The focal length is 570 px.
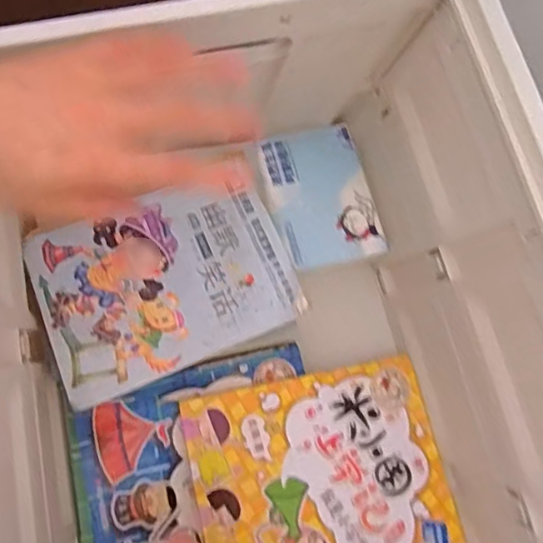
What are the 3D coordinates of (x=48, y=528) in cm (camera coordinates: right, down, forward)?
(-15.5, 17.5, 40.9)

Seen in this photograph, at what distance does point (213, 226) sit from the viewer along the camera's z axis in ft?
1.603

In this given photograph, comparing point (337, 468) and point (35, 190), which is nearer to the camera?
point (35, 190)

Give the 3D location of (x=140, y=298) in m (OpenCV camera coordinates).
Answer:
(-0.109, 0.022, 0.471)

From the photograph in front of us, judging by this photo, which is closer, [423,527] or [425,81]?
[425,81]

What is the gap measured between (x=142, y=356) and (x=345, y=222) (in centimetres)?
21.7

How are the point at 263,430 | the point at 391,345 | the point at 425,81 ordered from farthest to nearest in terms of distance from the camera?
the point at 391,345
the point at 263,430
the point at 425,81

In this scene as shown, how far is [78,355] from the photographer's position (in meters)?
0.450

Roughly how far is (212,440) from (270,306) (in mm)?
128

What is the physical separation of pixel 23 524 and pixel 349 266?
35.8 centimetres

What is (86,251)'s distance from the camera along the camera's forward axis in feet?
1.534

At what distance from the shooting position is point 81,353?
451 mm

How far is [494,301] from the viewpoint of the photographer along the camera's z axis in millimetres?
418

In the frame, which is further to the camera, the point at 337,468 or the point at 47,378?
the point at 337,468

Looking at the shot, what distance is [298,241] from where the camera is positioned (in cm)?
53.4

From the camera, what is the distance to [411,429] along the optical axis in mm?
559

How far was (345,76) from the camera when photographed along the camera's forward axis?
449 millimetres

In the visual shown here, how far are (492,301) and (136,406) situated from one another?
0.970ft

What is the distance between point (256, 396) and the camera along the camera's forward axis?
20.76 inches

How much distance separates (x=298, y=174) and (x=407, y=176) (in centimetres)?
9.5

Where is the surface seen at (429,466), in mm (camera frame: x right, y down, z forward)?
(126, 158, 554)

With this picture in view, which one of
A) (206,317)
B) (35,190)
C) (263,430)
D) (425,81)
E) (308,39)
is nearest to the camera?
(35,190)

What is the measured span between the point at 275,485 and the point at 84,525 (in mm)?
163
